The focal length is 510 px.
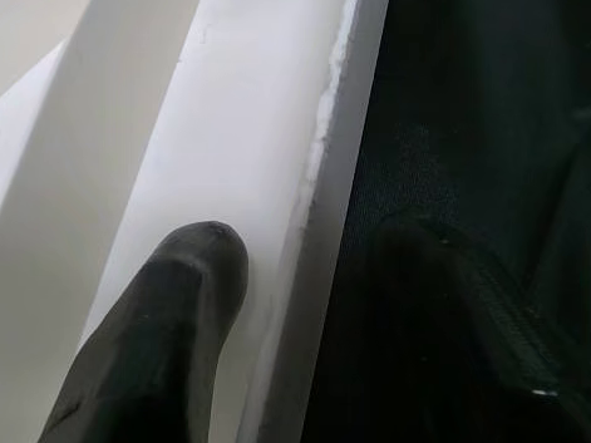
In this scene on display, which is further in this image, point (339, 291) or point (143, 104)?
point (143, 104)

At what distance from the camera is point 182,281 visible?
70mm

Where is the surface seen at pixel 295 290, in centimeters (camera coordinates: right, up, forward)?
(0.0, -1.2, 9.1)

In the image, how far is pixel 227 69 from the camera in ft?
0.52

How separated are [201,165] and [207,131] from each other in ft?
0.04

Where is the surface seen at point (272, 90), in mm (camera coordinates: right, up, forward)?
(-7, 39, 150)

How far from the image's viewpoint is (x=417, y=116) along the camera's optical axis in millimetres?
123

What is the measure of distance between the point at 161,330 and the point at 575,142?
0.10 m

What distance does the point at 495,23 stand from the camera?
0.431 ft

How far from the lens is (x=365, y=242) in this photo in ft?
0.36

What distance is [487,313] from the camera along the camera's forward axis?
0.07 metres

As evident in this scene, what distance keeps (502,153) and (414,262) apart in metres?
0.05

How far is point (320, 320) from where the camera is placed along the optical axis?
101 mm

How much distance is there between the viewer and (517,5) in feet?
0.43

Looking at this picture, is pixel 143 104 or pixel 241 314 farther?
pixel 143 104

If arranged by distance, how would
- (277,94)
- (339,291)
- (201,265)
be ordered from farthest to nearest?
(277,94), (339,291), (201,265)

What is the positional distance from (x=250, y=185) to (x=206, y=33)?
6.2 centimetres

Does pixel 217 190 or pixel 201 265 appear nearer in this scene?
pixel 201 265

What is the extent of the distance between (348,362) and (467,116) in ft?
0.21

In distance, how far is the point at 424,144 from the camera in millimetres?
119

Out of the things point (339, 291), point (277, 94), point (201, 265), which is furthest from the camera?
point (277, 94)

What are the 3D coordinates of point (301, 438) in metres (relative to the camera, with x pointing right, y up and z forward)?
(0.001, -0.041, 0.098)
